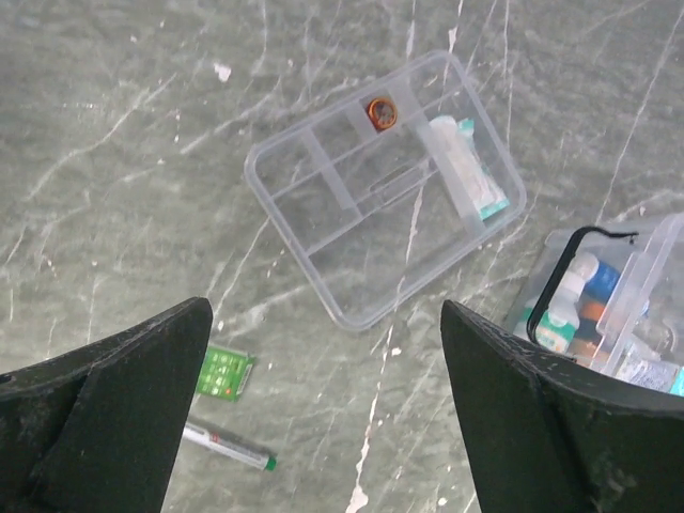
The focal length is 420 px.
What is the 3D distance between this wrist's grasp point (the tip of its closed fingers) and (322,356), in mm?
193

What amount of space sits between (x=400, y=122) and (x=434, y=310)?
0.164m

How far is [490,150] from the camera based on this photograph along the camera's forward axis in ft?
1.255

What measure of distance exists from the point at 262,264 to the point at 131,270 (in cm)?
9.1

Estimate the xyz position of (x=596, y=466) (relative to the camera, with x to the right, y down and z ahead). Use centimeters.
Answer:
(3.7, 3.0, 6.0)

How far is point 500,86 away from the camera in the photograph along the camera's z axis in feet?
1.271

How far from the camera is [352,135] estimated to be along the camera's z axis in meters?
0.342

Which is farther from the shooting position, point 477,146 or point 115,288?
point 477,146

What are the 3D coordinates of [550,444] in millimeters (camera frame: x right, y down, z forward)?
(36, 32, 72)

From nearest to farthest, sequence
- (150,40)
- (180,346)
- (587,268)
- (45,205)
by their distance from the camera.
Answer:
(180,346)
(45,205)
(150,40)
(587,268)

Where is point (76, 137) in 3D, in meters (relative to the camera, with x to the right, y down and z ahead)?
(-0.180, -0.083, 0.282)

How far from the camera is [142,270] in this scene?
29.4cm

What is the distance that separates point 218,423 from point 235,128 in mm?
220

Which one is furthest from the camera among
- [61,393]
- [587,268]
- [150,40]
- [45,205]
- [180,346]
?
[587,268]

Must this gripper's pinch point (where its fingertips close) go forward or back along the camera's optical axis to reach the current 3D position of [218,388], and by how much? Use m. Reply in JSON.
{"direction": "forward", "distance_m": 0.138}

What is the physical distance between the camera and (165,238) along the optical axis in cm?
29.8

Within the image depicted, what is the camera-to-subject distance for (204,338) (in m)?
0.145

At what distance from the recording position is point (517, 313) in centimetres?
38.4

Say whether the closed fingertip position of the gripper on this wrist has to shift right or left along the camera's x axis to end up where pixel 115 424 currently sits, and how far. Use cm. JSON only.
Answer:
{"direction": "left", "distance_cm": 4.9}

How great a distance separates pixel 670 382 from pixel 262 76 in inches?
17.74

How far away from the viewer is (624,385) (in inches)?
3.09

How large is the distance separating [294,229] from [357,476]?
207mm

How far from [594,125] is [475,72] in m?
0.147

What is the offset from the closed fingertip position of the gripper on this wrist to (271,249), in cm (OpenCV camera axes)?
(-5.4, -2.6, 17.2)

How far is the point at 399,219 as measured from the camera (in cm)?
35.4

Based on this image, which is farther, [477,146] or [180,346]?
[477,146]

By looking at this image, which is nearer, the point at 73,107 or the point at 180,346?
the point at 180,346
